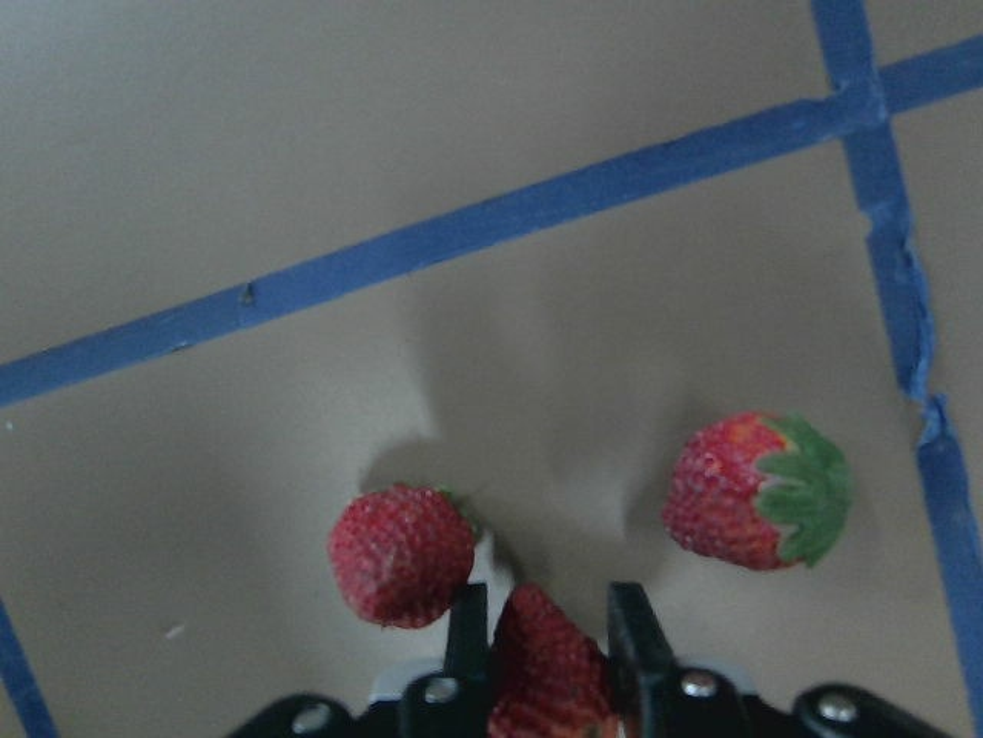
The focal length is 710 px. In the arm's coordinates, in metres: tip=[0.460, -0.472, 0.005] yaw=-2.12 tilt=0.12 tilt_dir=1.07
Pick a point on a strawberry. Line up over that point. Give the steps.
Strawberry: pixel (759, 495)
Going straight down, the gripper lands at: (547, 628)
Offset right in the picture: about 0.041 m
Offset up in the picture: about 0.037 m
Picture right, in the arm's axes = (cos(yaw), sin(yaw)) = (cos(-2.12), sin(-2.12)) = (-0.522, -0.853)
Picture up, in the arm's axes = (-sin(yaw), cos(yaw)) = (0.853, -0.522)
Move = offset right * picture right + offset up * picture up = 0.041 * (-0.522, -0.853) + 0.037 * (0.853, -0.522) = (0.010, -0.054) m
New position = tip + move = (0.460, -0.472) + (0.010, -0.054) = (0.470, -0.526) m
Length of the move = sqrt(0.010^2 + (-0.054)^2) = 0.055 m
Already lined up (within 0.02 m)? 0.055 >= 0.02, so no
